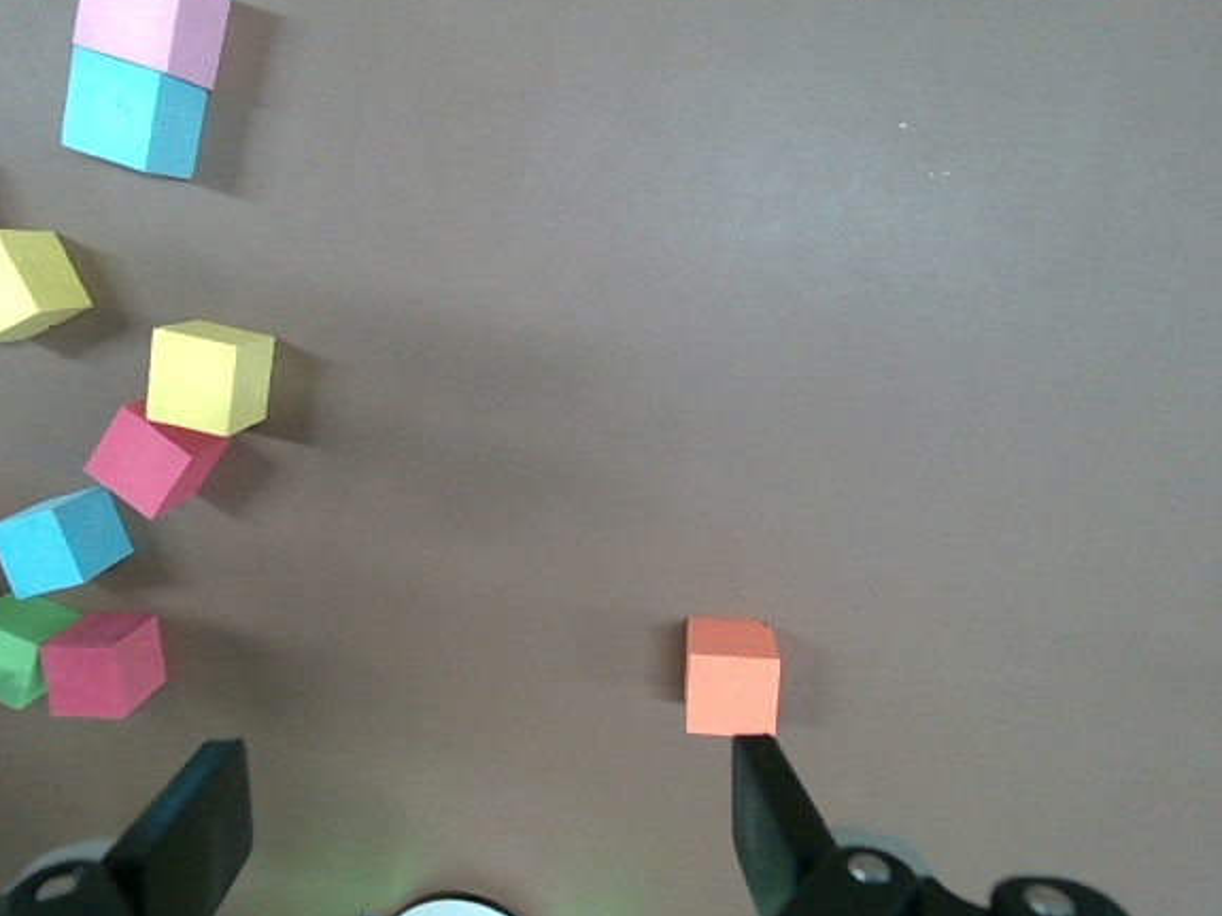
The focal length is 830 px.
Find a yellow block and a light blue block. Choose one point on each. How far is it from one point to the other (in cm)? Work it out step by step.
Yellow block: pixel (209, 368), depth ≈ 54.2 cm
Light blue block: pixel (132, 115), depth ≈ 50.9 cm
Offset in the image plane ≈ 15.9 cm
Depth offset = 54.2 - 50.9 = 3.3 cm
Distance = sqrt(offset in the image plane^2 + depth offset^2) = sqrt(15.9^2 + 3.3^2) = 16.2 cm
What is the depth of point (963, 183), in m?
0.516
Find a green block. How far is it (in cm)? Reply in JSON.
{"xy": [1, 640], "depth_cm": 61.2}
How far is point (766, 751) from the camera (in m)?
0.139
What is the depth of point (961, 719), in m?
0.597
